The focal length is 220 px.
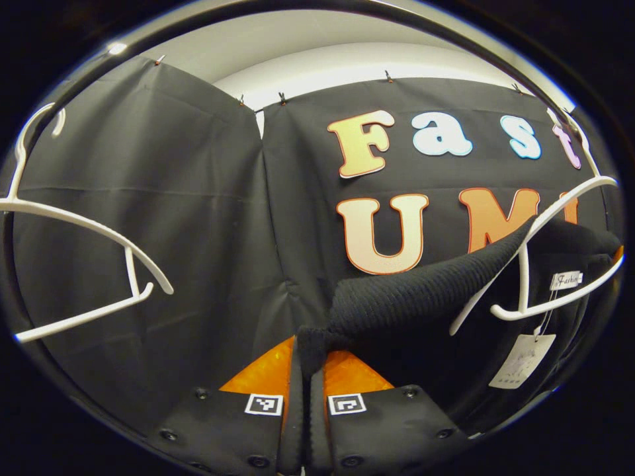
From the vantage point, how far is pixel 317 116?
87.3cm

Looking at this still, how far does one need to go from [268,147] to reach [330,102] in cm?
42.3

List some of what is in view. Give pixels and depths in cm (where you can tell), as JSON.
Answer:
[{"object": "paper tag", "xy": [520, 360]}, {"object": "black ribbed knit garment", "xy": [412, 301], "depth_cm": 10.8}, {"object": "empty white hanger", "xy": [81, 265]}]

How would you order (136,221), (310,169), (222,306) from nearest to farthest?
(136,221), (222,306), (310,169)

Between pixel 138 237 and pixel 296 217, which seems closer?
pixel 138 237

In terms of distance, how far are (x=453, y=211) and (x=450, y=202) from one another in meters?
0.040

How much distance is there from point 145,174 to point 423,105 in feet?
3.577

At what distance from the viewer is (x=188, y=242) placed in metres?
0.545

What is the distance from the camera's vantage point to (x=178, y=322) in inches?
17.85

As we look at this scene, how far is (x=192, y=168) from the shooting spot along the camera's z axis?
58.4cm

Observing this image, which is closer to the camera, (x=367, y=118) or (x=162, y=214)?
(x=162, y=214)

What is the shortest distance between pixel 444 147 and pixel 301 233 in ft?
2.408

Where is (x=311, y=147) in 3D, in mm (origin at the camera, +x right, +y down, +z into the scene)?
(-25, -470, 881)

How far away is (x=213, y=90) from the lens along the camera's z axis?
66.4 cm

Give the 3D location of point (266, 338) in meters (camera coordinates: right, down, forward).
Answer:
(-0.195, 0.448, 0.728)

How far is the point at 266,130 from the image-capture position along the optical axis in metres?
1.005

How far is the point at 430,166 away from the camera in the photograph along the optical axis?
2.219 feet

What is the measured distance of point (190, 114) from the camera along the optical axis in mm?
557
